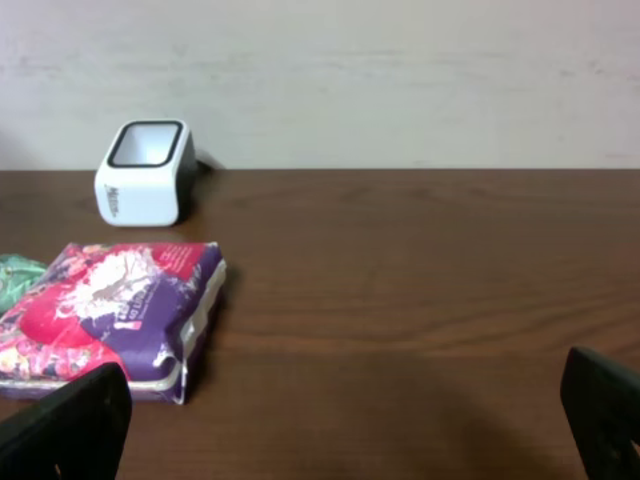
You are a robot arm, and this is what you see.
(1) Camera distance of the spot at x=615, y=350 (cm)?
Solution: 31.3 cm
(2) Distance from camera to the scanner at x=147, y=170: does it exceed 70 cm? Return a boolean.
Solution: False
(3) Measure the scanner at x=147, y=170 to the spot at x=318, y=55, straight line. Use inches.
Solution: 9.5 in
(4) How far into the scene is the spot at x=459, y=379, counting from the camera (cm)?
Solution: 29.6 cm
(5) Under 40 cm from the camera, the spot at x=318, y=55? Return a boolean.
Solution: False
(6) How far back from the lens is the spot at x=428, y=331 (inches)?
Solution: 13.2 in
